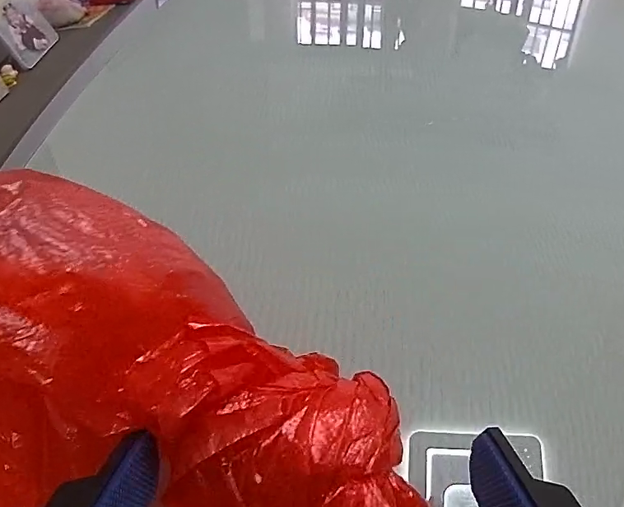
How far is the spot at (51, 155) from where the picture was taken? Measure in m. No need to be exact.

Approximately 0.25 m.

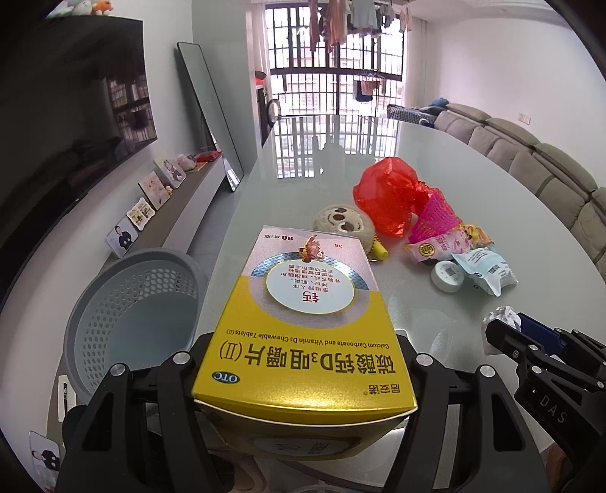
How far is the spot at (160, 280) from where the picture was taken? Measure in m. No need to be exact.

Approximately 0.35 m.

